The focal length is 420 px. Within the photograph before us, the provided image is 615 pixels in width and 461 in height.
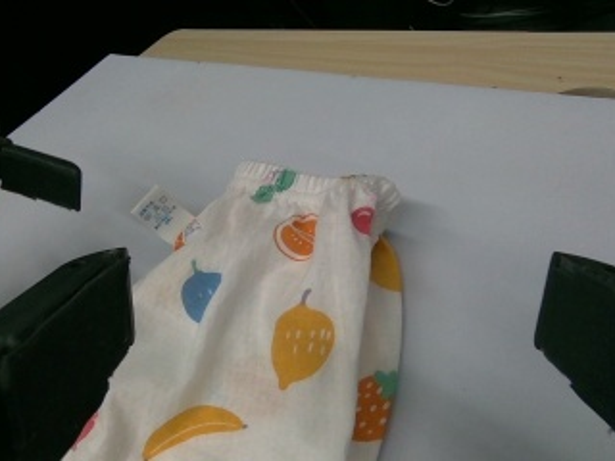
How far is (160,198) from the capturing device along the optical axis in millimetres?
231

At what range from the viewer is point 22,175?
0.20 m

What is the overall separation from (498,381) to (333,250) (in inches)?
2.99

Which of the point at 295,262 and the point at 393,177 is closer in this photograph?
the point at 295,262

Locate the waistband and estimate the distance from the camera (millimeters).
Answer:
[318,179], 213 millimeters

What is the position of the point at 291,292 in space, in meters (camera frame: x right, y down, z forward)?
(-0.007, 0.026, 0.177)

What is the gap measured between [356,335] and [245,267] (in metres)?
0.07

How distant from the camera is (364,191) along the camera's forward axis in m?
0.18

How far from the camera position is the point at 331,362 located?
154 millimetres

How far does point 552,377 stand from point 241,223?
0.482 feet

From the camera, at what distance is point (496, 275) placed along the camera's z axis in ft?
0.58

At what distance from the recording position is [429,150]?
0.24 metres

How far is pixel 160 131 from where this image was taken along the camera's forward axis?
0.37 meters

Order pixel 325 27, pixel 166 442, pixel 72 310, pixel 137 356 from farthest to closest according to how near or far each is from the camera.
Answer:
pixel 325 27, pixel 137 356, pixel 166 442, pixel 72 310

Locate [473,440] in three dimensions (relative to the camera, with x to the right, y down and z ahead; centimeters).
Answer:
(5.5, 7.0, 14.1)

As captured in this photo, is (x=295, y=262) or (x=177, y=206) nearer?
(x=295, y=262)

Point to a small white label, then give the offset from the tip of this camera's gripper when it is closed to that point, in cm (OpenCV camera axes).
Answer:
(156, 210), offset (-8.9, -1.8, 11.8)

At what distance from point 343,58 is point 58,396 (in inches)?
15.01

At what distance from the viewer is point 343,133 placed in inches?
10.87
